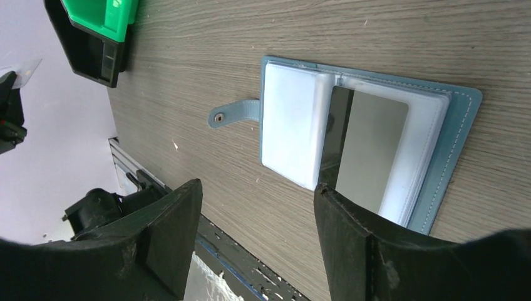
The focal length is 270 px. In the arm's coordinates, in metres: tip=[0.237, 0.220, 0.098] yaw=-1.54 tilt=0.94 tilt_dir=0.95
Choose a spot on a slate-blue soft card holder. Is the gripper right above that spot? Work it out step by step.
Slate-blue soft card holder: pixel (294, 125)
Where the gripper would land: (335, 153)
Gap right in the picture ≈ -0.041 m
Gap up in the picture ≈ 0.013 m
Picture right, in the arm's axes = (cos(yaw), sin(yaw)) = (cos(-1.54), sin(-1.54)) = (0.031, -1.000)
Picture up, in the arm's axes = (-sin(yaw), cos(yaw)) = (1.000, 0.031)
Move = gap right · picture right + gap up · picture up = -0.041 · (0.031, -1.000) + 0.013 · (1.000, 0.031) = (0.012, 0.041) m
Goal = tip + move = (0.237, 0.220) + (0.012, 0.041) = (0.249, 0.261) m
Distance to move = √(0.012² + 0.041²) = 0.043 m
Lined up (within 0.02 m)? 0.043 ≥ 0.02, so no
